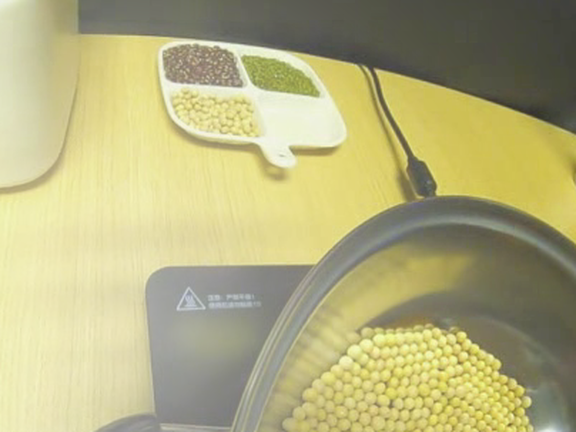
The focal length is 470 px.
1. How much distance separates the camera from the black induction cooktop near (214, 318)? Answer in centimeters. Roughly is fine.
Approx. 21 centimetres
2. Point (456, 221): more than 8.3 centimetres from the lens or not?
Yep
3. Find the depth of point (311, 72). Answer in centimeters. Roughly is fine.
Approx. 44 centimetres
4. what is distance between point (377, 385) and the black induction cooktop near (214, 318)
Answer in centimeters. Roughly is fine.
Approx. 9 centimetres
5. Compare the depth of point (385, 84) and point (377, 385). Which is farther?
Point (385, 84)
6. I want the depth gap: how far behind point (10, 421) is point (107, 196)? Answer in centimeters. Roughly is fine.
Approx. 11 centimetres
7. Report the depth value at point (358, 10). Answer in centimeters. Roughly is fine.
Approx. 45 centimetres
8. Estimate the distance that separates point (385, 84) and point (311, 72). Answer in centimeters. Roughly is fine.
Approx. 11 centimetres
